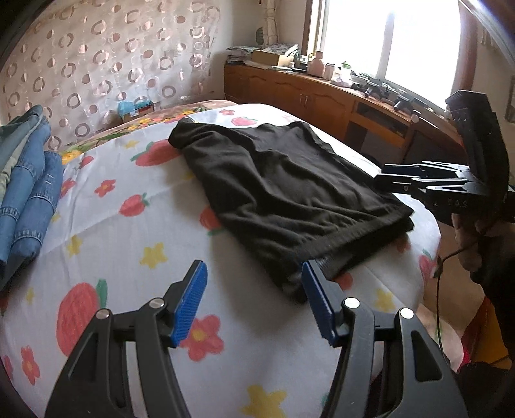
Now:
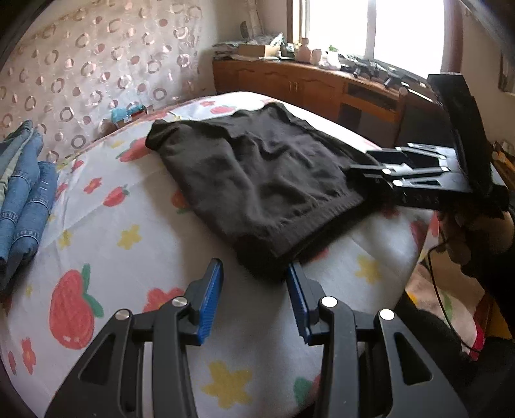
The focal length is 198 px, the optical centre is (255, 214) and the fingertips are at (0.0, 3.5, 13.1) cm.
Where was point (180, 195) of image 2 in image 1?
[209, 209]
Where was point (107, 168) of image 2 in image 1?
[121, 170]
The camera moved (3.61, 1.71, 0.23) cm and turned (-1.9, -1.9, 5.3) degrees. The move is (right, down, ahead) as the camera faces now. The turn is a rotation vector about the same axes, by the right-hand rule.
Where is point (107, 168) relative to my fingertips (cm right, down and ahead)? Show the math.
Match in image 1: (121, 170)
Lens distortion: too large to triangulate
Estimated depth ≈ 23.3 cm
Right of the camera ≈ -22.6 cm
Down from the camera ≈ -7.0 cm
From the fingertips = (right, down, depth) - fingertips = (-22.6, -7.0, 23.3) - (0.0, 3.5, 13.1) = (-22.6, -10.5, 10.2) cm
Between the fingers? no
